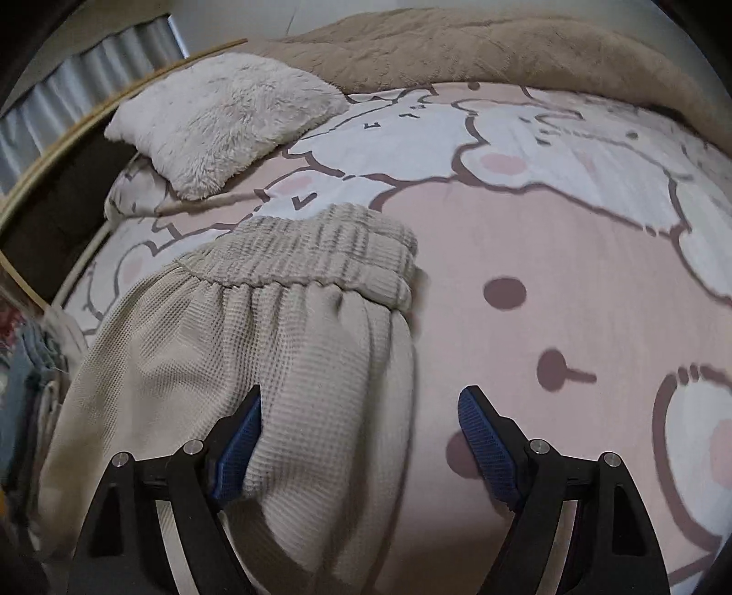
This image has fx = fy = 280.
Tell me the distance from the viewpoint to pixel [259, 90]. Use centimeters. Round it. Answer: 33cm
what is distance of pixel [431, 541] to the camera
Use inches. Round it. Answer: 3in
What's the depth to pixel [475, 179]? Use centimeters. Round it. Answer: 21cm
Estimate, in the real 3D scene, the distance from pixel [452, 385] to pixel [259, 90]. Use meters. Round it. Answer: 0.50m
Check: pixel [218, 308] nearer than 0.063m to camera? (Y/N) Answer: N
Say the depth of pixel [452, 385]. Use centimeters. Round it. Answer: 12cm
